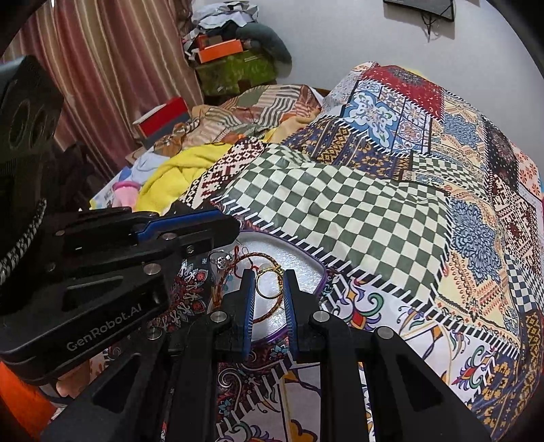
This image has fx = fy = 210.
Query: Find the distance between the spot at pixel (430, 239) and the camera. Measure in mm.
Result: 153 millimeters
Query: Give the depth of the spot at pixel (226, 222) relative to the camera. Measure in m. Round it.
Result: 0.12 meters
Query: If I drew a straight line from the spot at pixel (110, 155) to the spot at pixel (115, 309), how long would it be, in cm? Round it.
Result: 166 centimeters
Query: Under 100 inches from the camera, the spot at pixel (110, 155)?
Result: Yes
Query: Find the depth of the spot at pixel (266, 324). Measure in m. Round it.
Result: 0.14 meters
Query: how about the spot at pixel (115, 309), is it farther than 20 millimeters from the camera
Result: Yes
